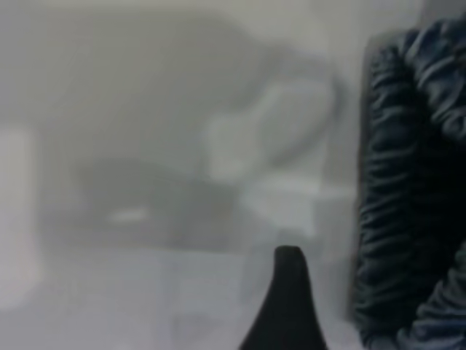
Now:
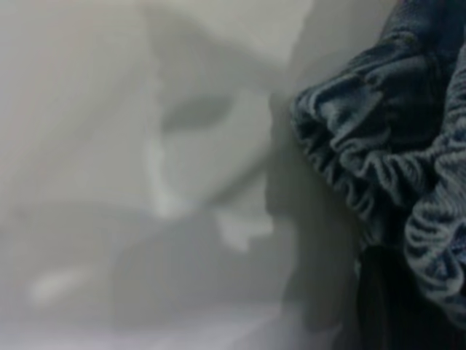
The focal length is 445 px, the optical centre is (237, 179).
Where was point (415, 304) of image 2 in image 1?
on the gripper
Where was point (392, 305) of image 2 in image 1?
on the gripper
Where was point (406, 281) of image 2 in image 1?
on the gripper
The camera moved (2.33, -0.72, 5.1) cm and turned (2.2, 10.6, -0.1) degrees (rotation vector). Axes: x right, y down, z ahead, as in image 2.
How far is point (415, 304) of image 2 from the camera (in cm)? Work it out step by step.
In image 1: it moves with the camera, so can't triangulate
Estimated depth ≈ 9.7 cm
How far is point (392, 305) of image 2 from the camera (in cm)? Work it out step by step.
In image 1: it moves with the camera, so can't triangulate
Estimated depth ≈ 9.6 cm
